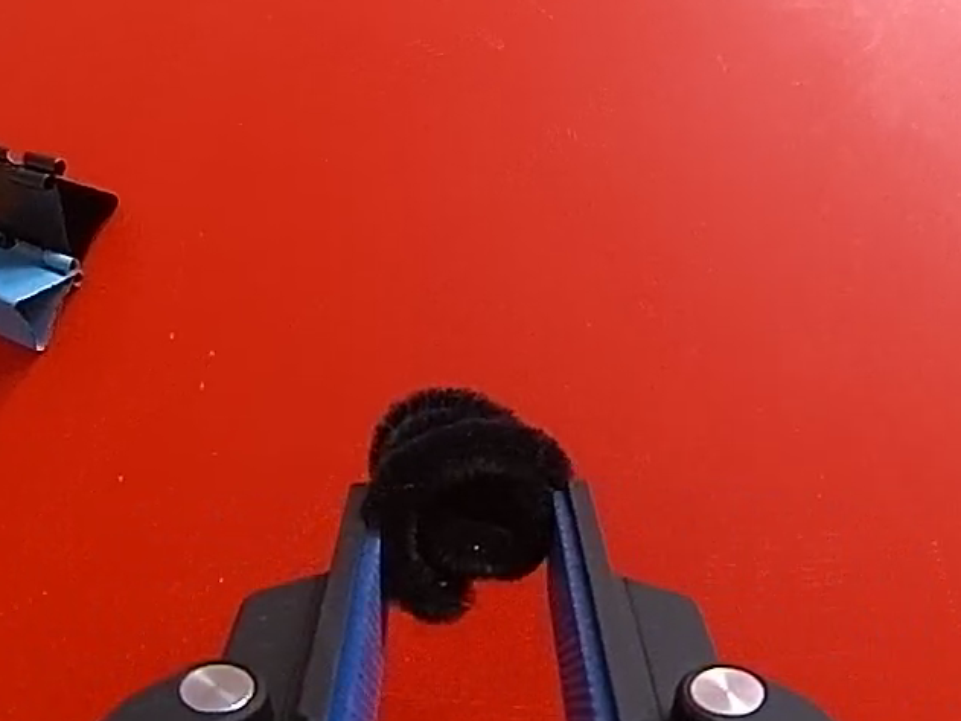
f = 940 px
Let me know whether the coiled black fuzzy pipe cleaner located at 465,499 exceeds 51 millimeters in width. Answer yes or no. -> No.
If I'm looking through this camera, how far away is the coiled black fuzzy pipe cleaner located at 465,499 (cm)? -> Roughly 11.4 centimeters.
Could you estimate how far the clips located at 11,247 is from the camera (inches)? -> Close to 7.5 inches.
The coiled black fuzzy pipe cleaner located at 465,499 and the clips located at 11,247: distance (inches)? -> Estimated: 5.2 inches.
